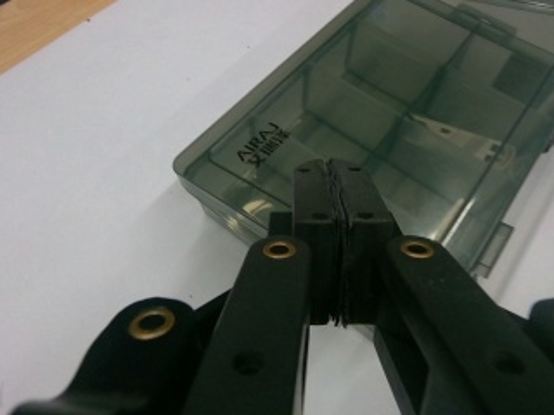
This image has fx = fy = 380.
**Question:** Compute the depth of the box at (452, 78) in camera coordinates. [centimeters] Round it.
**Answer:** That's 21 cm.

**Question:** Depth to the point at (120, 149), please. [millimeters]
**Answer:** The point at (120, 149) sits about 240 mm away.

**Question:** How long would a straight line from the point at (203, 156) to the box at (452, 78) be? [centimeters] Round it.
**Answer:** About 15 cm apart.

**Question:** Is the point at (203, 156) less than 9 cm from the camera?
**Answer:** no

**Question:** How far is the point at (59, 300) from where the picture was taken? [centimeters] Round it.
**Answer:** About 20 cm from the camera.

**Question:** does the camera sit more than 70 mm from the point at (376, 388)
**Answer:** yes

